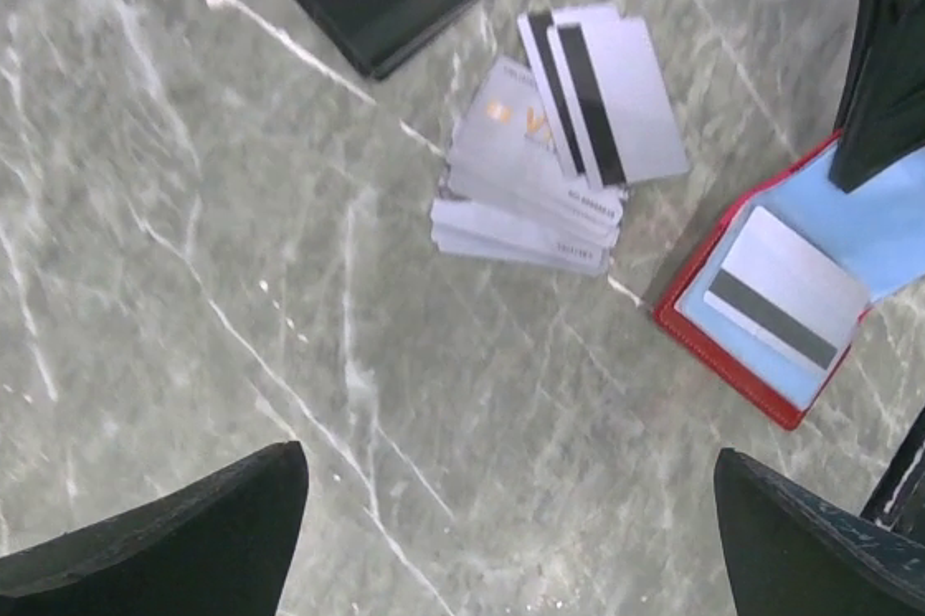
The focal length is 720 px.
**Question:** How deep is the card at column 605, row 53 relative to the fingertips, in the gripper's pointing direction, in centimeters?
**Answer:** 27.3 centimeters

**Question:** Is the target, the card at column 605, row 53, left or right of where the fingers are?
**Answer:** Right

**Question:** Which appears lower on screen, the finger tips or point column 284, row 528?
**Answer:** Point column 284, row 528

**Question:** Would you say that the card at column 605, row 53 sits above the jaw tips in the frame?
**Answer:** Yes

